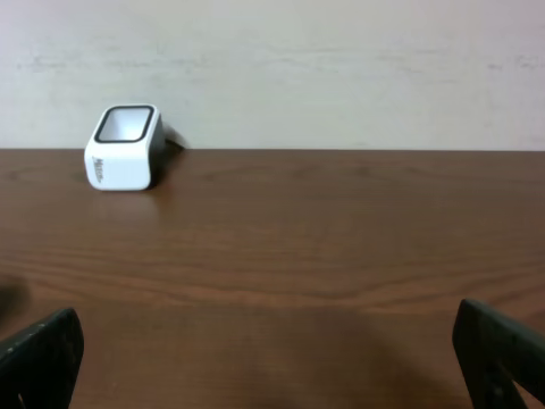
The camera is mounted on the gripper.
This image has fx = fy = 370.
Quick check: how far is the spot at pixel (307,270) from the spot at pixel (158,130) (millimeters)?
approx. 305 millimeters
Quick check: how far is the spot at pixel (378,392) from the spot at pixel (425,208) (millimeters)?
approx. 256 millimeters
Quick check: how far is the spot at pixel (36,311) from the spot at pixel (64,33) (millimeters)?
approx. 427 millimeters
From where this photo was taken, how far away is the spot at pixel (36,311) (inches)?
approx. 12.5 inches
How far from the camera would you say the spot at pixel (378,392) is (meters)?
approx. 0.253 meters
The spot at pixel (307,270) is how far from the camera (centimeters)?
approx. 35.7 centimeters
